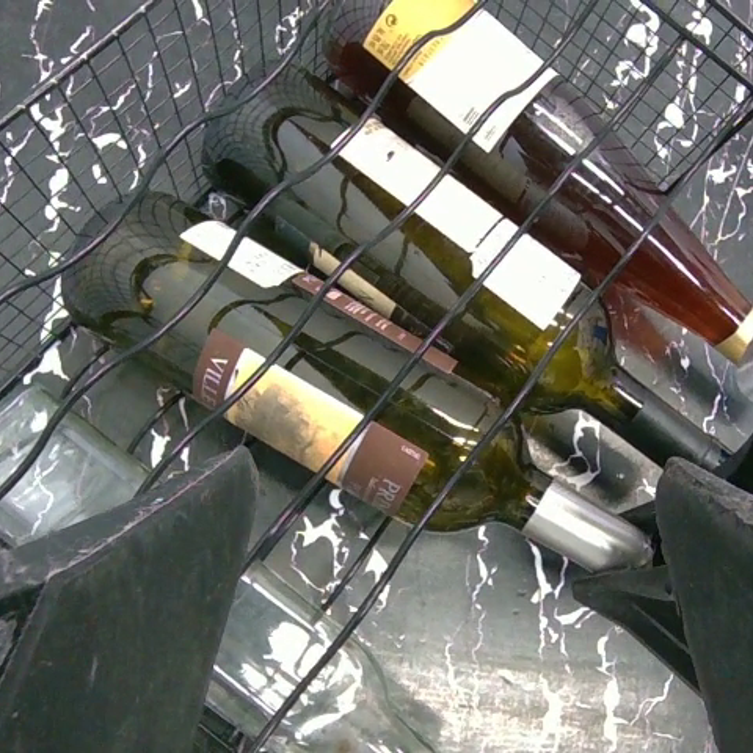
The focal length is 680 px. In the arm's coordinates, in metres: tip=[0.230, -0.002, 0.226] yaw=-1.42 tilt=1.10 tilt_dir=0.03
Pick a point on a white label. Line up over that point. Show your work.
White label: at (259, 265)
Spot straight below the gripper: (380, 494)
Offset right in the image ≈ -0.055 m
Offset up in the image ≈ 0.096 m
Image right, in the arm's axes = (cos(yaw), sin(yaw)) = (cos(-1.42), sin(-1.42)) = (0.150, -0.989)
Image up, in the arm's axes = (-sin(yaw), cos(yaw)) = (0.989, 0.150)
Move = offset right × image right + offset up × image up = -0.055 × (0.150, -0.989) + 0.096 × (0.989, 0.150) = (0.087, 0.069) m
Goal = tip + move = (0.230, -0.002) + (0.087, 0.069) = (0.317, 0.067) m
Length of the move = √(0.087² + 0.069²) = 0.111 m
Lined up to begin with (within 0.02 m)? 0.111 ≥ 0.02, so no
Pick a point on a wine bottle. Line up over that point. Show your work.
Wine bottle: at (129, 289)
Spot straight below the gripper: (380, 494)
Offset right in the image ≈ -0.106 m
Offset up in the image ≈ 0.082 m
Image right, in the arm's axes = (cos(yaw), sin(yaw)) = (cos(-1.42), sin(-1.42)) = (0.150, -0.989)
Image up, in the arm's axes = (-sin(yaw), cos(yaw)) = (0.989, 0.150)
Move = offset right × image right + offset up × image up = -0.106 × (0.150, -0.989) + 0.082 × (0.989, 0.150) = (0.065, 0.117) m
Goal = tip + move = (0.230, -0.002) + (0.065, 0.117) = (0.295, 0.115) m
Length of the move = √(0.065² + 0.117²) = 0.134 m
Lined up to begin with (within 0.02 m)? 0.134 ≥ 0.02, so no
